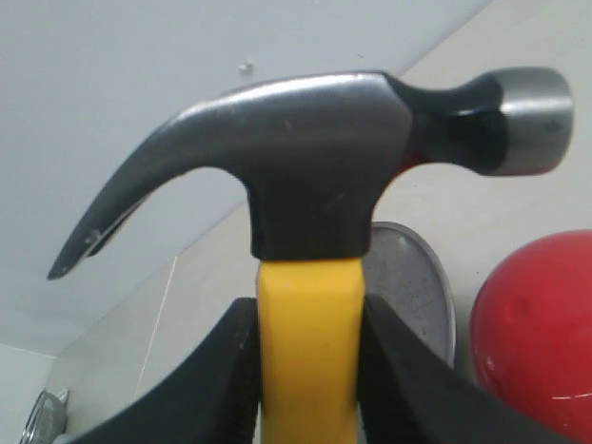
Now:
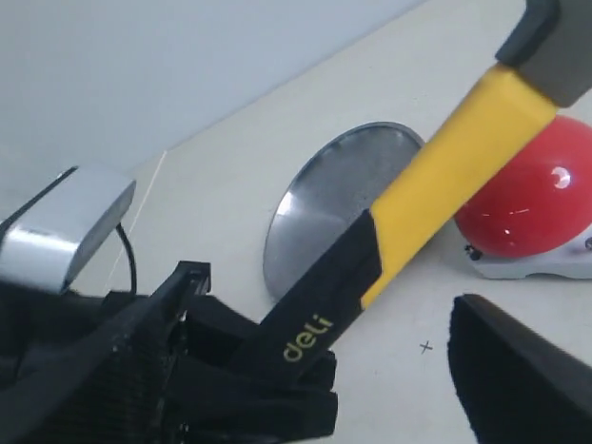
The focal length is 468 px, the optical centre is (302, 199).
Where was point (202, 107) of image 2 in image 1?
[200, 212]
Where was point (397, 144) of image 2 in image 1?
[400, 248]
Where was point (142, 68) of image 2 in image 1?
hidden
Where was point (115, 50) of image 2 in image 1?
[98, 175]
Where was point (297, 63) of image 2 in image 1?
hidden
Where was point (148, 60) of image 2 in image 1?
hidden
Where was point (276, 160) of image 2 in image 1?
hidden
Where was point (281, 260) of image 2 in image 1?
hidden
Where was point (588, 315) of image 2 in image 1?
out of view
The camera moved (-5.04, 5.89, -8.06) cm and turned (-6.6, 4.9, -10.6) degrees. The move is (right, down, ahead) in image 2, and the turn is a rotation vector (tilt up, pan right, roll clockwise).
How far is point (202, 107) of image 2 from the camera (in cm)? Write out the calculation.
Match in image 1: (200, 212)
Lens distortion: small
Without the rotation = (200, 212) rotated by (6.6, -4.9, 10.6) degrees = (161, 135)
Parallax in x = 161 − 202 = -41 px
Pixels from centre = 161 − 302 = -141 px
Depth = (focal length × move right − pixels from centre × move ahead) / parallax = (468 × (-5.04) − (-141) × (-8.06)) / (-41) = (-2358.72 − 1136.46) / (-41) = -3495.18 / (-41) = 85.2 cm
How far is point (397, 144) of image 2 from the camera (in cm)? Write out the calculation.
Match in image 1: (400, 248)
Lens distortion: small
Without the rotation = (400, 248) rotated by (6.6, -4.9, 10.6) degrees = (353, 207)
Parallax in y = 207 − 144 = 63 px
Pixels from centre = 207 − 199 = 8 px
Depth = (focal length × move down − pixels from centre × move ahead) / parallax = (468 × 5.89 − 8 × (-8.06)) / 63 = (2756.52 − (-64.48)) / 63 = 2821 / 63 = 44.8 cm
